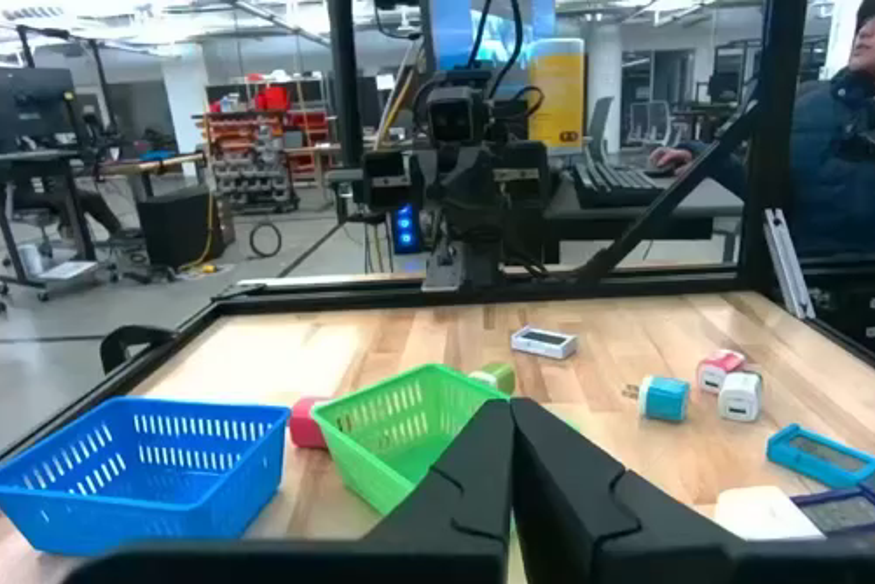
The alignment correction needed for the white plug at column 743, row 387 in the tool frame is 21 cm to the right and 15 cm down.
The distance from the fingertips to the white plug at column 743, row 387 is 40 cm.
